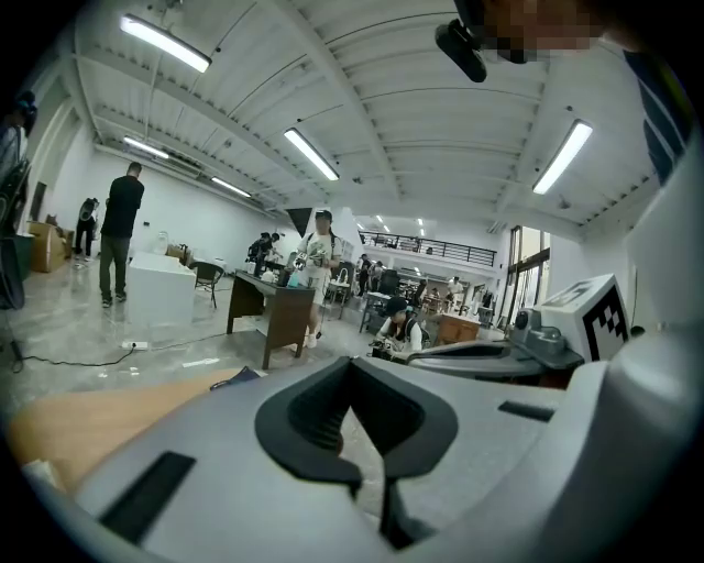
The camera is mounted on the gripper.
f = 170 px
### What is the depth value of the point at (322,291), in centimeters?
Around 181.2 centimeters

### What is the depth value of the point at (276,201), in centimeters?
Around 443.5 centimeters

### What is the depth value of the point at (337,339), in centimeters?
Around 244.4 centimeters

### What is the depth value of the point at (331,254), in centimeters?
Around 177.1 centimeters

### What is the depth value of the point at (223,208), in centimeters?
Around 400.5 centimeters

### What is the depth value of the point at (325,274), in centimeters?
Around 179.4 centimeters

